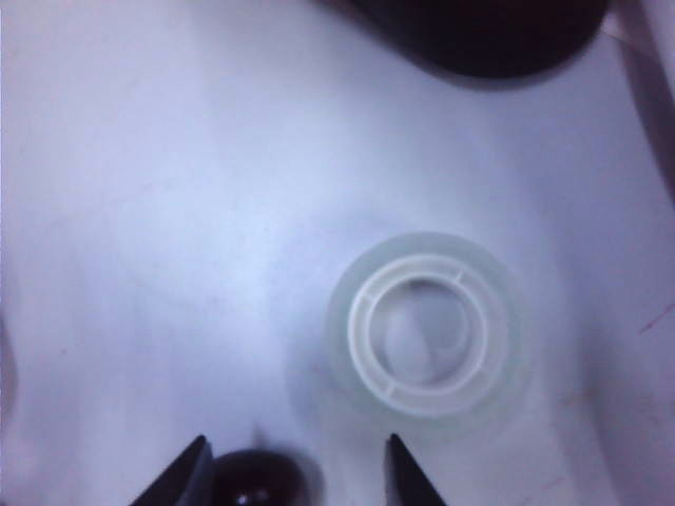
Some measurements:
If I drew a straight line from the spot at pixel (x=355, y=82) to the cherry at (x=256, y=483), how long would it be?
(A) 4.8 cm
(B) 7.2 cm
(C) 10.7 cm
C

Judging from the image, how far is the spot at pixel (x=470, y=220) from the spot at pixel (x=256, y=389)?
(A) 3.4 cm
(B) 7.3 cm
B

Depth estimate for the cherry at (x=256, y=483), please.
(A) 11.0 cm
(B) 5.2 cm
A

Is the camera more than 30 cm away from the spot at pixel (x=569, y=431)?
(A) No
(B) Yes
A

Taking 20 cm as the threshold, is the spot at pixel (x=627, y=460) beyond it from the camera?
(A) Yes
(B) No
B

I'm trying to figure out if the spot at pixel (x=164, y=482) or the spot at pixel (x=544, y=275) is closer to the camera. Which?
(A) the spot at pixel (x=164, y=482)
(B) the spot at pixel (x=544, y=275)
A

Is the spot at pixel (x=470, y=220) out past 20 cm from the camera?
(A) No
(B) Yes
A

Could you estimate how far the spot at pixel (x=256, y=389) is from the camera?
(A) 12.6 cm
(B) 60.3 cm
(C) 27.6 cm
(D) 5.8 cm
A

